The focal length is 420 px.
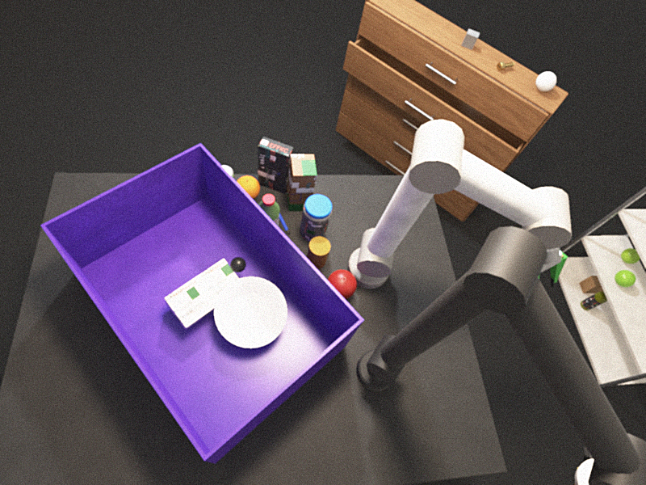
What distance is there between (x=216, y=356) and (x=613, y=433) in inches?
31.51

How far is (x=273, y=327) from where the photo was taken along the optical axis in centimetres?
103.2

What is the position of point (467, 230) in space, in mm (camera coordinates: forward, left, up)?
(2115, -729, 59)

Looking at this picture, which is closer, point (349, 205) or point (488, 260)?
point (488, 260)

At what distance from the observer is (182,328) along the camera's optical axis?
41.20 inches

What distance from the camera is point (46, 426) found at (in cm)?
90.9

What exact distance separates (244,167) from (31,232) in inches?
38.03

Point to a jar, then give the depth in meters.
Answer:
[315,217], 1.101 meters

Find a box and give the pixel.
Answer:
[274,164]

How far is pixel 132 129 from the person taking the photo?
2125 millimetres

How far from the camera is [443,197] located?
2.10 meters

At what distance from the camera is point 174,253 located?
1.14 metres

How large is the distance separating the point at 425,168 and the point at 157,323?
2.453ft

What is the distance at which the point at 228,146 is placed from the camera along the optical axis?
2.16 meters

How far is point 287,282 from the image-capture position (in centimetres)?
112.9

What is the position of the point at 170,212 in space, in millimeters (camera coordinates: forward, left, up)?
(1174, 427, 85)

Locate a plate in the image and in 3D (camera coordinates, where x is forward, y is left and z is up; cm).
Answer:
[250,312], at (104.2, 18.0, -17.4)

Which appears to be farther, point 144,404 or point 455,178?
point 144,404

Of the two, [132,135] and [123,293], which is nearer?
[123,293]

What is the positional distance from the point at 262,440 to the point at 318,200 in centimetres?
60.1
